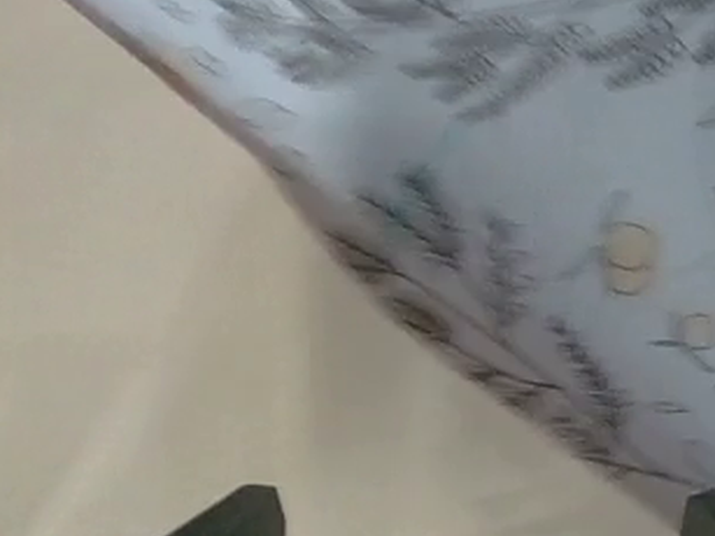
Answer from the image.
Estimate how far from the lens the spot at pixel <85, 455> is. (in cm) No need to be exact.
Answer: 24 cm
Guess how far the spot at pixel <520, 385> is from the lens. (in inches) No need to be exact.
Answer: 8 in
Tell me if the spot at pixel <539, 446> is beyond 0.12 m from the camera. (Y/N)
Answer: Y
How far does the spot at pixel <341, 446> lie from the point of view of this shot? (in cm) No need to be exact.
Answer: 21 cm
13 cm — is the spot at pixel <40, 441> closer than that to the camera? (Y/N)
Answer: N
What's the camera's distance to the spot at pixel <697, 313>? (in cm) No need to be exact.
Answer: 18 cm
